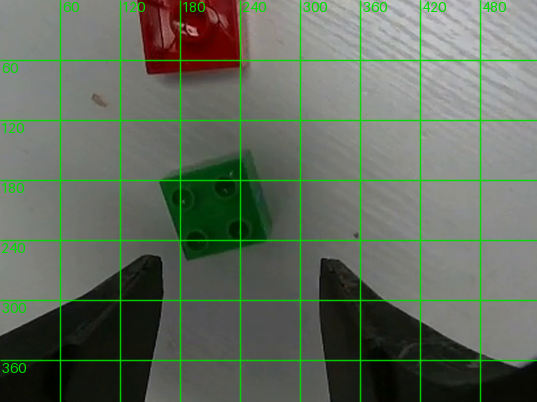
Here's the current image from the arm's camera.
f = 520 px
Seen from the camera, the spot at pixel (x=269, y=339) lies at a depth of 0.22 m.
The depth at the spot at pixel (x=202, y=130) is 0.20 m.
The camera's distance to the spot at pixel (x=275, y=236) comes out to 0.20 m.
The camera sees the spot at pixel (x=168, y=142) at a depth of 0.20 m.
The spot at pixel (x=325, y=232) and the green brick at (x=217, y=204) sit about 0.05 m from each other.
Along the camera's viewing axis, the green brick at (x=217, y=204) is 0.18 m out.
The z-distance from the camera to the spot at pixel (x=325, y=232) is 0.20 m.
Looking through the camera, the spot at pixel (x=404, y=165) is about 0.19 m away.
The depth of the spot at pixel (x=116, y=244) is 0.21 m.
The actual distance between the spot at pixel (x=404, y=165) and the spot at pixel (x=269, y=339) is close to 0.09 m.
